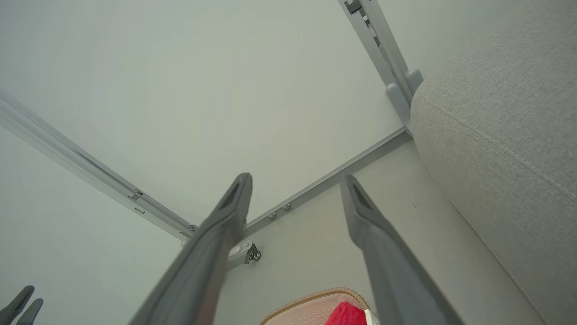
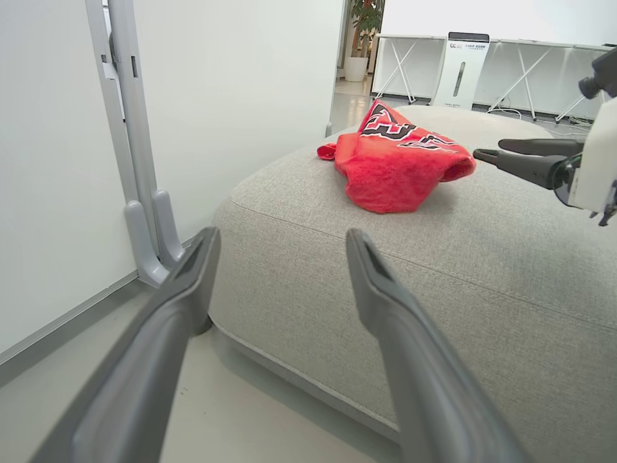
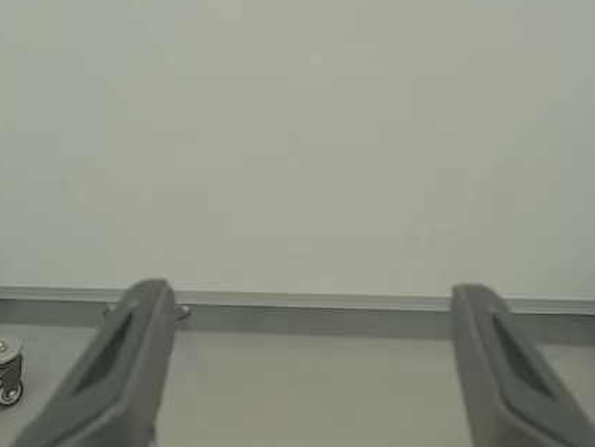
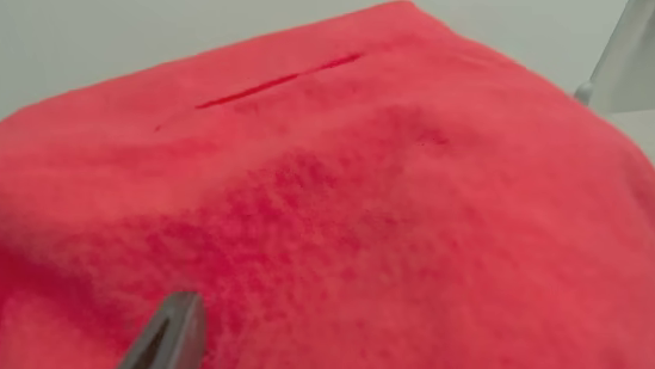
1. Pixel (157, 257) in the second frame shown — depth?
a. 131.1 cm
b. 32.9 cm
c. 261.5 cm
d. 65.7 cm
d. 65.7 cm
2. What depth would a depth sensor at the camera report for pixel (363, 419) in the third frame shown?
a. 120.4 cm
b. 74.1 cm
b. 74.1 cm
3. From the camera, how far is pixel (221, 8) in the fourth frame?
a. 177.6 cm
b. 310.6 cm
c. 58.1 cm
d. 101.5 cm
c. 58.1 cm
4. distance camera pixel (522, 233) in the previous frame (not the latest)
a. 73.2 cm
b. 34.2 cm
a. 73.2 cm
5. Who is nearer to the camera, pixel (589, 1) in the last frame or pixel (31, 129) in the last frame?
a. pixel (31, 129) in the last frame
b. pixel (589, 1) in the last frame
a. pixel (31, 129) in the last frame
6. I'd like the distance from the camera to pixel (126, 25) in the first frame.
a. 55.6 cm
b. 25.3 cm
a. 55.6 cm
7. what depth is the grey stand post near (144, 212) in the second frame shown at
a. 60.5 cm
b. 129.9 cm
a. 60.5 cm
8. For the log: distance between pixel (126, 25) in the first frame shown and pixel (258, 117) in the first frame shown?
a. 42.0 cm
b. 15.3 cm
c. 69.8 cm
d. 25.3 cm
a. 42.0 cm
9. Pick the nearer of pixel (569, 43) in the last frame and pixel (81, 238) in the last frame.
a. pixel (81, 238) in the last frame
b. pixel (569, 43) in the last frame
a. pixel (81, 238) in the last frame
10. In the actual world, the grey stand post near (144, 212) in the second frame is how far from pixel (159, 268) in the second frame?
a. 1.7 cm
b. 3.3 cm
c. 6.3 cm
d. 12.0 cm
d. 12.0 cm
